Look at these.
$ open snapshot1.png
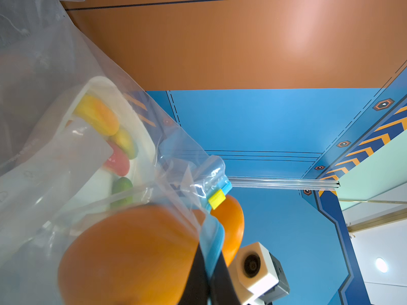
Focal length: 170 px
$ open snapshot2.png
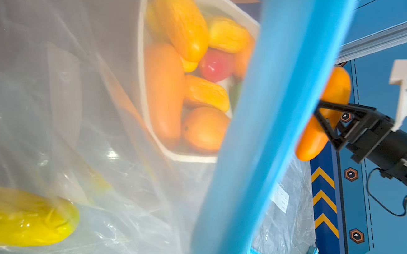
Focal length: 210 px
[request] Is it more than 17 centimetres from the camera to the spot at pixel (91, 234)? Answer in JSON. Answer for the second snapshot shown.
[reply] {"value": true}
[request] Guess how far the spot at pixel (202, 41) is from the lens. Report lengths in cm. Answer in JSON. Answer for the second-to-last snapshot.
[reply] {"value_cm": 39.2}
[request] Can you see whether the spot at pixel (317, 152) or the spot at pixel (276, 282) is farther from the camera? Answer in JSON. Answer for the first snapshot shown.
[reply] {"value": "spot at pixel (317, 152)"}
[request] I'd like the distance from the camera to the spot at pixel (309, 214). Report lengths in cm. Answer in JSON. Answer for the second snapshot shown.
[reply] {"value_cm": 69.7}
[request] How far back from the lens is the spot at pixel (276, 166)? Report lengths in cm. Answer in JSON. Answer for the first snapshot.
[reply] {"value_cm": 82.8}
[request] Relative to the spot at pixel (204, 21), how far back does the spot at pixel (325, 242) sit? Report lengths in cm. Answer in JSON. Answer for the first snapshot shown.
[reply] {"value_cm": 43.4}
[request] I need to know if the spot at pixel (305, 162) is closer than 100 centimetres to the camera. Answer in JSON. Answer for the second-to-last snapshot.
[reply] {"value": true}
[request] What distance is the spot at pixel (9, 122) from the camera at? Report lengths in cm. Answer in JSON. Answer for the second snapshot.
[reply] {"value_cm": 24.7}
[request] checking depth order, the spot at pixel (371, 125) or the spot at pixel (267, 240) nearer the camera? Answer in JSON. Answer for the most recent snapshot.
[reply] {"value": "spot at pixel (371, 125)"}
